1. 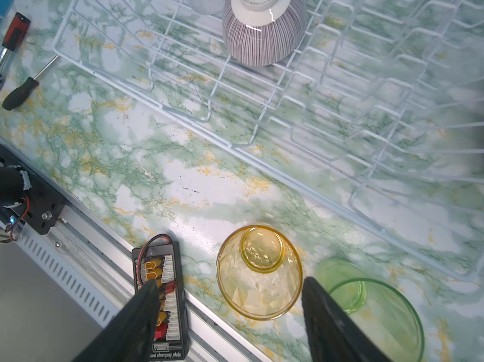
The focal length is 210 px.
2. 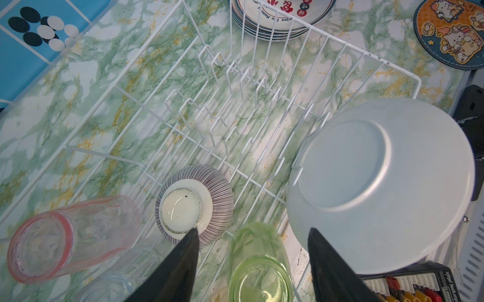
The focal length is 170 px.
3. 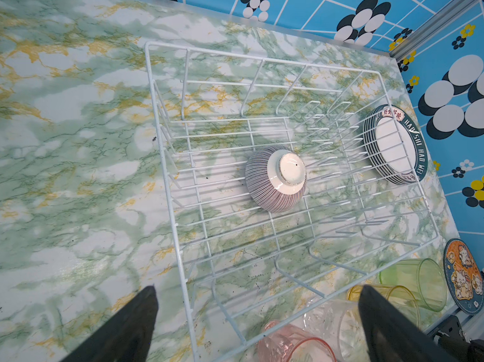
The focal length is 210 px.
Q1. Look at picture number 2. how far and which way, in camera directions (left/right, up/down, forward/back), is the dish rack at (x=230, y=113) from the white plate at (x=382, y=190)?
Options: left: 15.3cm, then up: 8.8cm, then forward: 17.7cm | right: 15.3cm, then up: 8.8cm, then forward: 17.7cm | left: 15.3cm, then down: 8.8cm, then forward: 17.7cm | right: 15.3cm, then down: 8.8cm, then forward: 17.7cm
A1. left: 15.3cm, then up: 8.8cm, then forward: 17.7cm

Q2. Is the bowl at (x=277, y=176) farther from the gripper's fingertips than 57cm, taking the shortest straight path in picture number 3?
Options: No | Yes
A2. No

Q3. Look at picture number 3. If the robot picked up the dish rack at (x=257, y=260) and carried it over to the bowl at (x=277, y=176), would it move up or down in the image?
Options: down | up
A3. up

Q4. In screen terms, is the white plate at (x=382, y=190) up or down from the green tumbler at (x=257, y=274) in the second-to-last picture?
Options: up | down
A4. up

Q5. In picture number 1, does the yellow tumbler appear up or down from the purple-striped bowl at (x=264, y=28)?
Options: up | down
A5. down

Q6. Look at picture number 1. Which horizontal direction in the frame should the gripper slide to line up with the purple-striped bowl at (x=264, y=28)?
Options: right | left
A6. right

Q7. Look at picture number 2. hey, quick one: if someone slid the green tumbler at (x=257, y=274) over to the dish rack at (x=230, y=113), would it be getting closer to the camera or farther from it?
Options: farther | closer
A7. farther

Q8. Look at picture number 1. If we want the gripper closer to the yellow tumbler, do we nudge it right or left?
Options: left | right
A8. right

